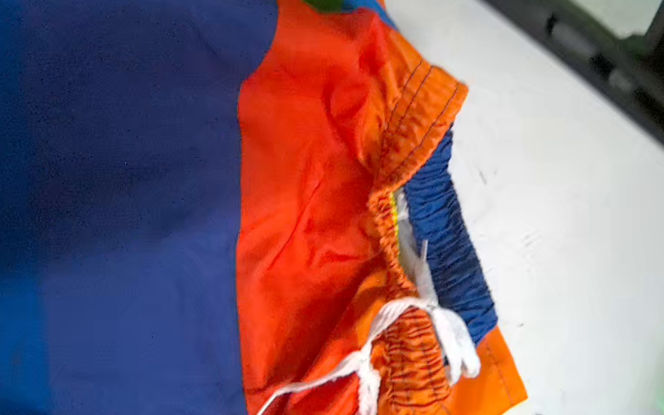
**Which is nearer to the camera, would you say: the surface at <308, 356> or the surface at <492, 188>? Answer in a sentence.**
Comparing how far the surface at <308, 356> and the surface at <492, 188> are from the camera, the nearer is the surface at <308, 356>.

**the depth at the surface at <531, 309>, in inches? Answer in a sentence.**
The distance between the camera and the surface at <531, 309> comes out to 12.1 inches.

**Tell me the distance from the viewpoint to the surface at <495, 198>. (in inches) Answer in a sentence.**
In this image, the depth of the surface at <495, 198> is roughly 11.6 inches.

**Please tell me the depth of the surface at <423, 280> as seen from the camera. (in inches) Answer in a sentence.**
Measured from the camera, the surface at <423, 280> is 8.5 inches away.

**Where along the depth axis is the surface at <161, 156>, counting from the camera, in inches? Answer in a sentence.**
The estimated depth of the surface at <161, 156> from the camera is 7.1 inches.

